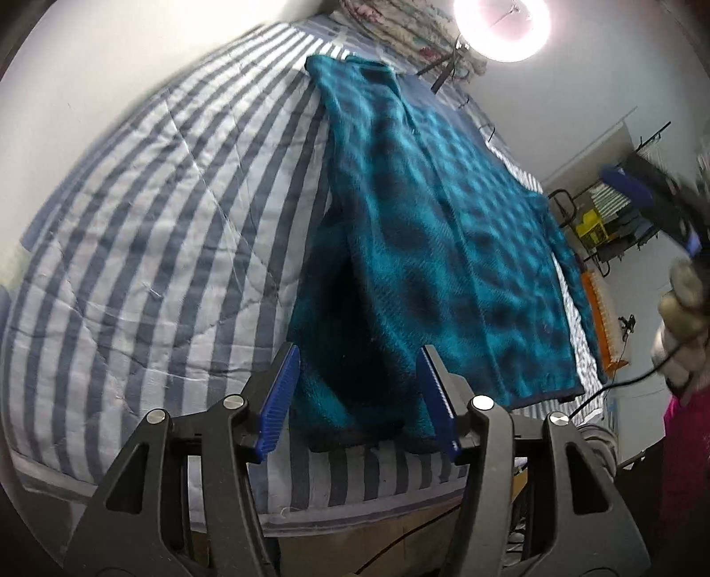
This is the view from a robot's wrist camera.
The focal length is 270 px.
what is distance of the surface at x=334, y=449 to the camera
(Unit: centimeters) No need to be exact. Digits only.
13
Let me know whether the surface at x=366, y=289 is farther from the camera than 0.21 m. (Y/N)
N
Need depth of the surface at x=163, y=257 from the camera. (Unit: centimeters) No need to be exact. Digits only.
12
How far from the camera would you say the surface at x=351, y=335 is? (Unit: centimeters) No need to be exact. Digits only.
16
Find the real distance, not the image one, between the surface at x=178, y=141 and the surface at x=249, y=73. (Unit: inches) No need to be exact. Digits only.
6
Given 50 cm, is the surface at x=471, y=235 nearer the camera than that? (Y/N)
Y
